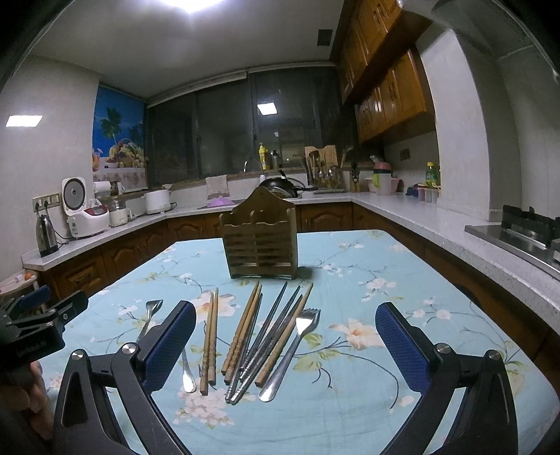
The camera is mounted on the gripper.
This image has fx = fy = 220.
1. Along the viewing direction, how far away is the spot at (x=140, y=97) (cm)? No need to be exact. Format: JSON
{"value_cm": 157}
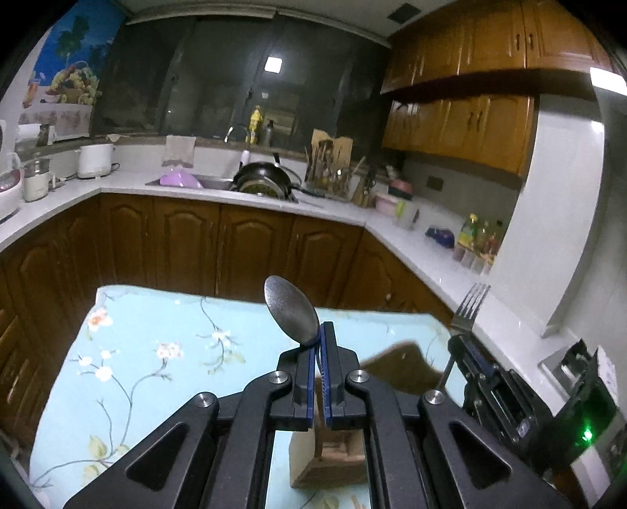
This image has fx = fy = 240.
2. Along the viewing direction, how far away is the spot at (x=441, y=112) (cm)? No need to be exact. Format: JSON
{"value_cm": 109}
